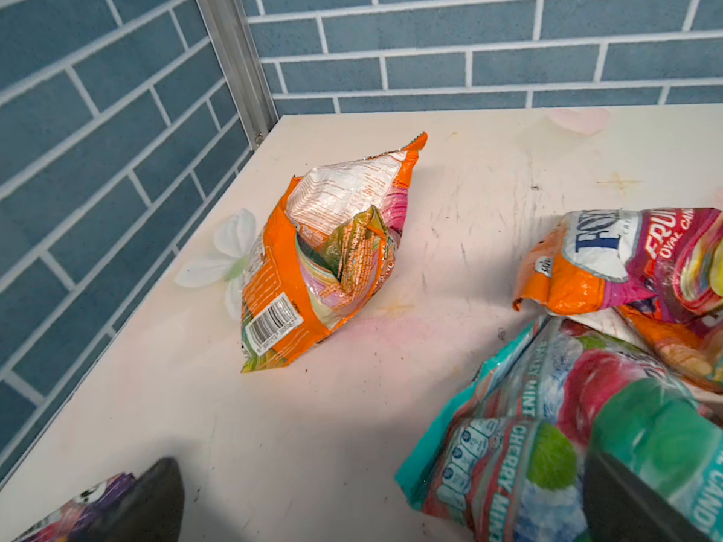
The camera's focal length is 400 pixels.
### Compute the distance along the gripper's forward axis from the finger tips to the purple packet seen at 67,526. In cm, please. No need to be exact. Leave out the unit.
3

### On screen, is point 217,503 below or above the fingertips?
below

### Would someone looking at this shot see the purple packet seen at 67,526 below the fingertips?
yes

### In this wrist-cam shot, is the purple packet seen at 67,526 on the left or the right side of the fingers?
left

